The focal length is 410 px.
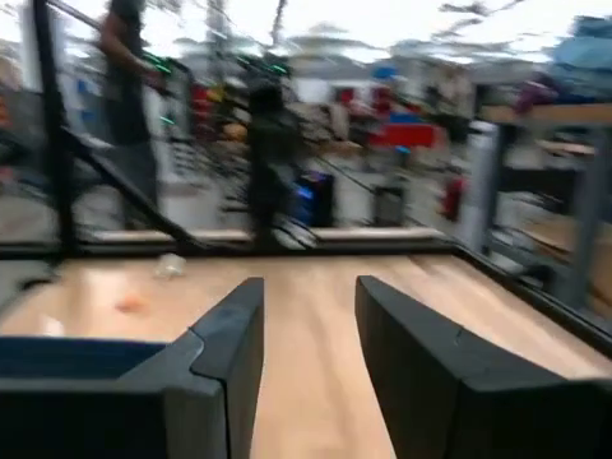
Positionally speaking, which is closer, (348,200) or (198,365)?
(198,365)

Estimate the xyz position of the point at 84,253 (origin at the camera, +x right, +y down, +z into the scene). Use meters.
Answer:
(-0.415, 0.044, 0.737)

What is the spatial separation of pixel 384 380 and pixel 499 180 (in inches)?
81.44

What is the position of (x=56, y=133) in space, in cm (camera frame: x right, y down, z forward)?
(-43.5, -16.8, 68.1)

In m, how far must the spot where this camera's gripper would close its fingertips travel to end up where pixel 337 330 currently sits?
0.417

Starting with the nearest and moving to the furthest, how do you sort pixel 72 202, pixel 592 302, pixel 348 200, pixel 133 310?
pixel 133 310
pixel 72 202
pixel 592 302
pixel 348 200

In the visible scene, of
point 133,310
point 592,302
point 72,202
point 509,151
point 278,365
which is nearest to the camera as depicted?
point 278,365

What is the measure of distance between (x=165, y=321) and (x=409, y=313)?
47.5 centimetres

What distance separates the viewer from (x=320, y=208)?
3035mm

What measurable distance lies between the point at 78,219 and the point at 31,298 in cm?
21.0

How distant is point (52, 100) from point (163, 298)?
1.338 feet

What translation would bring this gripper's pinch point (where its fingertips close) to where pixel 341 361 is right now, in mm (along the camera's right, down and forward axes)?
(36, 123, 339)

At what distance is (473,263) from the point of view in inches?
30.43

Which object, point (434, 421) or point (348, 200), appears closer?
point (434, 421)

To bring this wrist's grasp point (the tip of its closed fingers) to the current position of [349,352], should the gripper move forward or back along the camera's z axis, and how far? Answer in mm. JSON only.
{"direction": "forward", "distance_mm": 359}

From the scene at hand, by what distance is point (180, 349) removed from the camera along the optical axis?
65 mm

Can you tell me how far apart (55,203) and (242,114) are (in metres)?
0.406

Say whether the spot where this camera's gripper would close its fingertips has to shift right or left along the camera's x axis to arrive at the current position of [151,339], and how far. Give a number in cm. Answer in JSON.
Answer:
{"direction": "left", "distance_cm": 17.9}

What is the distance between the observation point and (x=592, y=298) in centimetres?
149.1

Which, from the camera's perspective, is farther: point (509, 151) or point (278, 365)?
point (509, 151)

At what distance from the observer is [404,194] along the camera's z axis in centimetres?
264.7

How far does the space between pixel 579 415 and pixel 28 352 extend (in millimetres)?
272

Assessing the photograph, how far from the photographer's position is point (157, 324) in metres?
0.499

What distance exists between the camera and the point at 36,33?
0.637 metres

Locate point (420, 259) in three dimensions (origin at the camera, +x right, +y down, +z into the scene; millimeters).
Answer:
(208, 55, 785)

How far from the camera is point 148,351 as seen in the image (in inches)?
9.19

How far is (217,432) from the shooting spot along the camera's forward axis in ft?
0.194
